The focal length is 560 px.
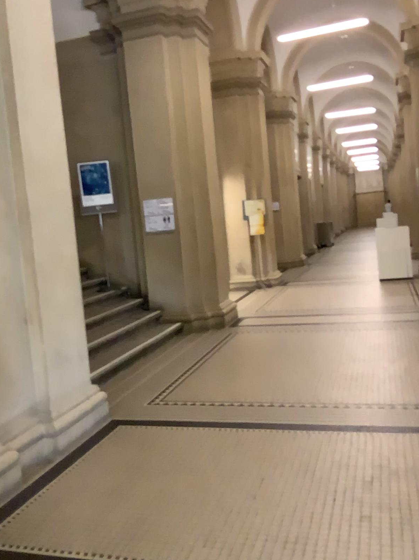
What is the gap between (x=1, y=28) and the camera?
3510mm

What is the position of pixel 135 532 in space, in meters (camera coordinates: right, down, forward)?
(-0.35, 1.20, 2.71)

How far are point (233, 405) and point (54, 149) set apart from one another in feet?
7.62

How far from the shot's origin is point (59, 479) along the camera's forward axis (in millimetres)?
3343

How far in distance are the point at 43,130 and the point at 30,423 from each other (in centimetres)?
197

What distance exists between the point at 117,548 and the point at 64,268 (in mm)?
1991

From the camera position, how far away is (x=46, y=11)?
12.8ft

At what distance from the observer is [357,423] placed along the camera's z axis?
3.80m

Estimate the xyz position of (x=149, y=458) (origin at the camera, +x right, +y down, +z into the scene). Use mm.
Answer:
(-382, 1121, 3563)

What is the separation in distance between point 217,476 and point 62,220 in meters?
2.02

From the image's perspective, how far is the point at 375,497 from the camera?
2.83 meters

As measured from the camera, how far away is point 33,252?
375 cm

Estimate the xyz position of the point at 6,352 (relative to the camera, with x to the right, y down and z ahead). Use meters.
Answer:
(-1.26, 0.45, 3.46)

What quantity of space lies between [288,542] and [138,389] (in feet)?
8.38

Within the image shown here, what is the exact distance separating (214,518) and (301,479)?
0.58m

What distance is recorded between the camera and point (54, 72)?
3.97 m

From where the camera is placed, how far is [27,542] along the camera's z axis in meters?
2.69

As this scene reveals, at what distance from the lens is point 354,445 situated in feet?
11.4
